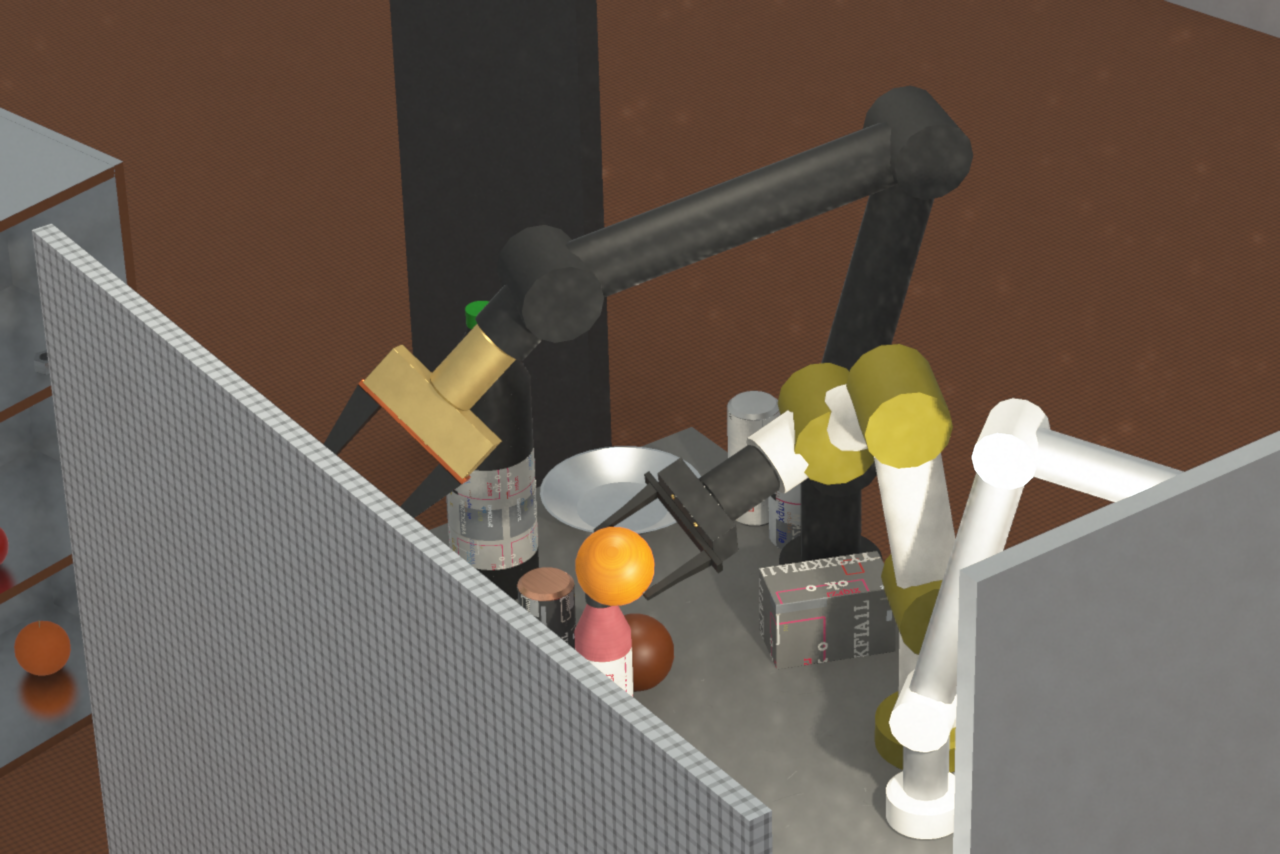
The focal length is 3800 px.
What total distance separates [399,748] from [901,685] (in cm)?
56.3

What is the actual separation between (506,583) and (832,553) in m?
0.32

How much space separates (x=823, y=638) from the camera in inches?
143.44

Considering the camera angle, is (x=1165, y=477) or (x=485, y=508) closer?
(x=1165, y=477)

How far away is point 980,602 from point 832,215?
3649mm

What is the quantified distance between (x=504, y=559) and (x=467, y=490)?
0.09 metres

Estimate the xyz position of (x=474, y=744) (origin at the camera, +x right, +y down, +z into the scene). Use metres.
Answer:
(-0.131, 0.252, 3.018)

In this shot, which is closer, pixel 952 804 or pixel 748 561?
pixel 952 804

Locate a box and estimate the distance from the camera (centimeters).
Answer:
[825, 610], 362.7 centimeters

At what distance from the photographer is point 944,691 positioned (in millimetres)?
3346

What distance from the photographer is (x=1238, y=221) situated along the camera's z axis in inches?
247.61

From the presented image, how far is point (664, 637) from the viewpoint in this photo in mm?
3597

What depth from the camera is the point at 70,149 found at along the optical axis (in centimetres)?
488.3

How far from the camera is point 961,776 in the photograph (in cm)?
281.7

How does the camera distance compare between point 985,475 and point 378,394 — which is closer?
point 985,475

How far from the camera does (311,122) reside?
6.68m

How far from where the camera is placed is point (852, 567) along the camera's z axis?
3662mm

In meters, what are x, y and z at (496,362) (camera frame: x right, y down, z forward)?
(-0.131, -0.059, 3.479)
